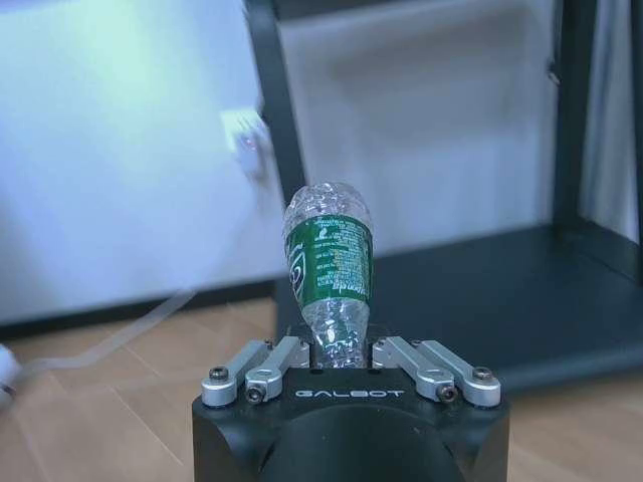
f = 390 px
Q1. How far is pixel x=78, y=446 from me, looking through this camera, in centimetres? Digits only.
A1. 63.7

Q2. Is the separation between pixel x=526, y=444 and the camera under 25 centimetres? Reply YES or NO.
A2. NO.

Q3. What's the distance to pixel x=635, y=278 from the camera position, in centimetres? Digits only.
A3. 63.2

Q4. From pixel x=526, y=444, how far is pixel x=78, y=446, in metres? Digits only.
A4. 0.676

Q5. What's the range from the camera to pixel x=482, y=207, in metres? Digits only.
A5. 0.892

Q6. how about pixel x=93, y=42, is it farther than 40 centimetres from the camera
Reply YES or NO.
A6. YES.

